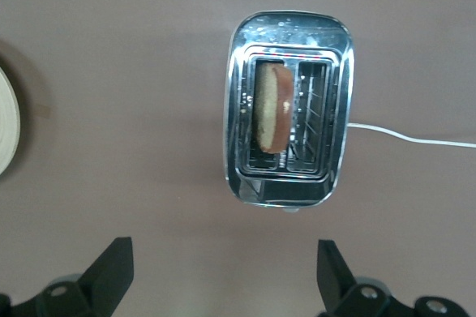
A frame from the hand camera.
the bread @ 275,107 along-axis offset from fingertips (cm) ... 19
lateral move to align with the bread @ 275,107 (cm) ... 4 to the right
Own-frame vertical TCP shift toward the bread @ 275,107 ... up
